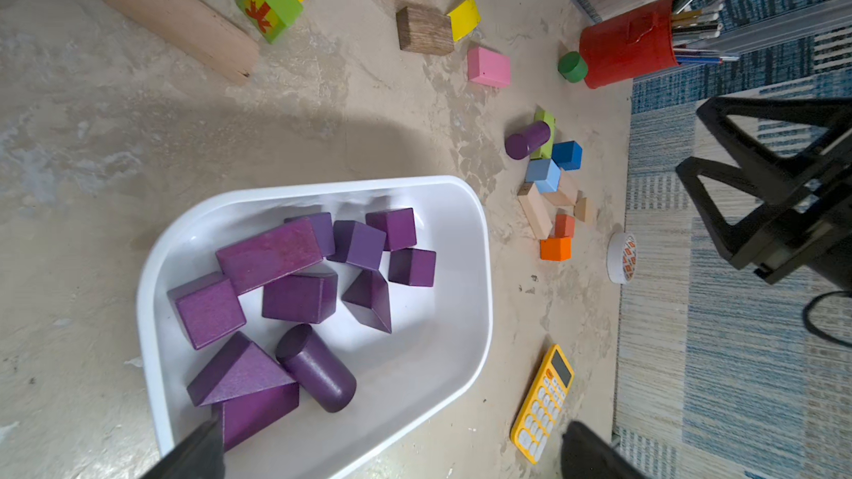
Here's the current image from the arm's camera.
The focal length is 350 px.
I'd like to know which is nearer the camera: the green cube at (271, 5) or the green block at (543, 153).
The green cube is the nearer one.
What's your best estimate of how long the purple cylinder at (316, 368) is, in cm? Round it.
6 centimetres end to end.
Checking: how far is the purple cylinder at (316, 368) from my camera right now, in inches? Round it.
That's 9 inches.
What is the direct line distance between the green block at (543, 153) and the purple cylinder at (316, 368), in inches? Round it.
~14 inches
